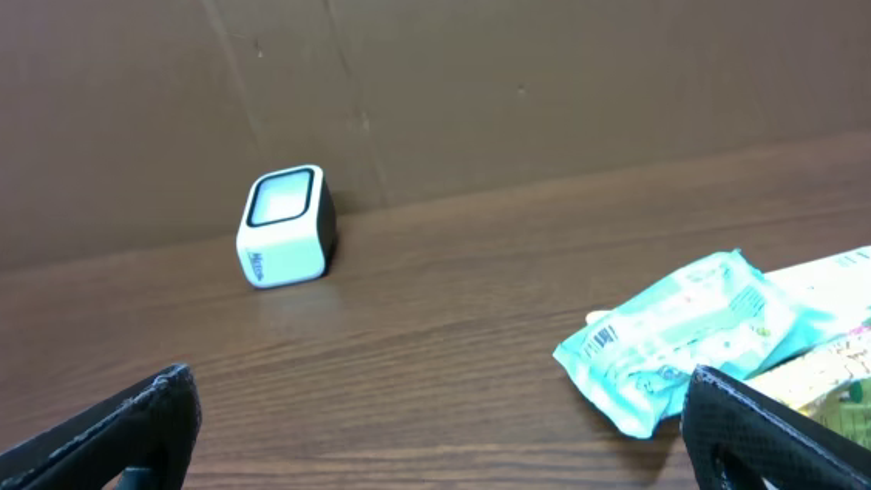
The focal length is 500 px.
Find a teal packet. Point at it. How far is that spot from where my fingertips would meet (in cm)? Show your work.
Where the fingertips would meet: at (437, 393), depth ≈ 9.5 cm
Teal packet: at (712, 317), depth ≈ 27.9 cm
Forward = object depth - fingertip depth = 27.9 - 9.5 = 18.4 cm
Right of the fingertips ≈ 15.4 cm
Down from the fingertips ≈ 2.6 cm
Straight-line distance = sqrt(forward^2 + right^2 + down^2) = sqrt(18.4^2 + 15.4^2 + 2.6^2) = 24.1 cm
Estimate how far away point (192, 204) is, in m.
0.70
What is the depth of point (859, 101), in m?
0.55
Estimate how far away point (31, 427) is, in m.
0.42
